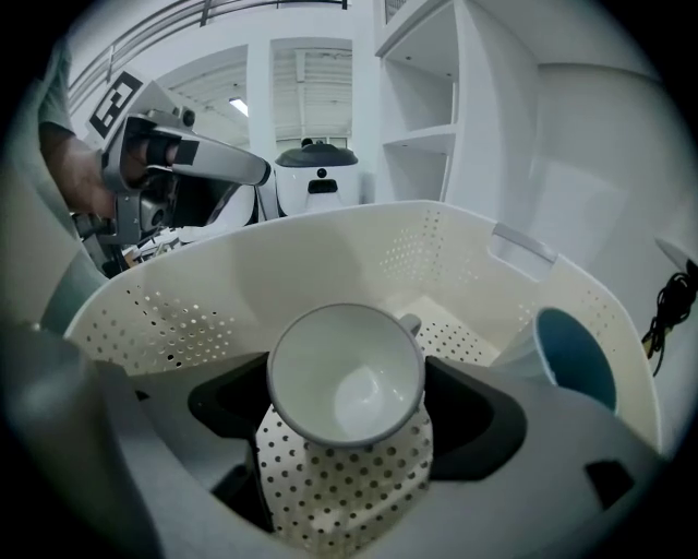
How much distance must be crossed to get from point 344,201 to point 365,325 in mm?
987

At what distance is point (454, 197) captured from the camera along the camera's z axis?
0.673 ft

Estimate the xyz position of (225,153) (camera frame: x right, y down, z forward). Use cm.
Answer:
(-9.0, -9.0, 8.6)

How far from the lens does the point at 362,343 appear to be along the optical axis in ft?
0.322

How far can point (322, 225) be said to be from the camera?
0.414 ft

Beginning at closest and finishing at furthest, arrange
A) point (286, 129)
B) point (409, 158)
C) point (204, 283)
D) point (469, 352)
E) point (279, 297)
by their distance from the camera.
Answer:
point (204, 283), point (279, 297), point (469, 352), point (409, 158), point (286, 129)

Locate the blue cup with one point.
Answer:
[576,363]

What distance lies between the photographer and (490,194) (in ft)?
0.699

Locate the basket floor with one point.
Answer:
(344, 486)

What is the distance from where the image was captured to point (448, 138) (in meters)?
0.196

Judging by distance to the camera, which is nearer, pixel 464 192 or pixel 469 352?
pixel 469 352

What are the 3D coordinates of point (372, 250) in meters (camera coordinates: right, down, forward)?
(0.024, -0.027, 0.169)

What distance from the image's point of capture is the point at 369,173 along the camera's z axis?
3.639 feet

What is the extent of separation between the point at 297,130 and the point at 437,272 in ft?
13.835

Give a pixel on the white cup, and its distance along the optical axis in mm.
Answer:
(346,375), 95 mm

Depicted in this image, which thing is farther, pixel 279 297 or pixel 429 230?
pixel 429 230

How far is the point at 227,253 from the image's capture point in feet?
0.310

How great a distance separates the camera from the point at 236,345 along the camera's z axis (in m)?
0.127

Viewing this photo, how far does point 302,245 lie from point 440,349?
0.625 feet

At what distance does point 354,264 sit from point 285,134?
4.196m
